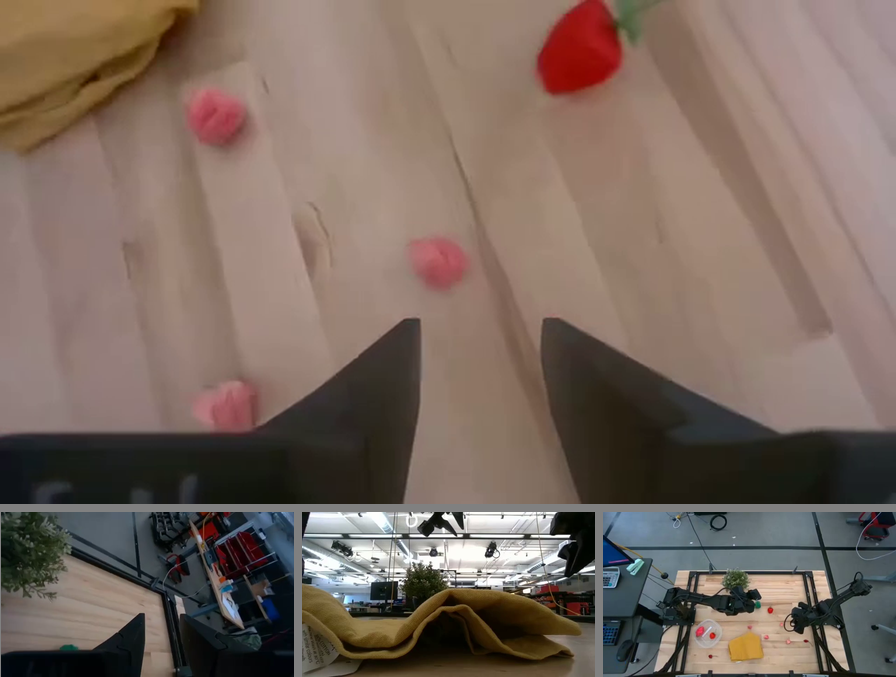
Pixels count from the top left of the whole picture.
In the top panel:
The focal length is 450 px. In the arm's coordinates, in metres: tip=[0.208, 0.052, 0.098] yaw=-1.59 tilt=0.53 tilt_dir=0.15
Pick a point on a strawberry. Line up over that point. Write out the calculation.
Strawberry: at (581, 45)
Where the gripper would land: (488, 330)
Offset right in the image ≈ 0.046 m
Offset up in the image ≈ 0.132 m
Image right, in the arm's axes = (cos(yaw), sin(yaw)) = (cos(-1.59), sin(-1.59)) = (-0.019, -1.000)
Image up, in the arm's axes = (-sin(yaw), cos(yaw)) = (1.000, -0.019)
Move = offset right * image right + offset up * image up = 0.046 * (-0.019, -1.000) + 0.132 * (1.000, -0.019) = (0.131, -0.049) m
New position = tip + move = (0.208, 0.052) + (0.131, -0.049) = (0.339, 0.003) m
Distance to move = sqrt(0.131^2 + (-0.049)^2) = 0.140 m
Already lined up (within 0.02 m)? 0.140 >= 0.02, so no
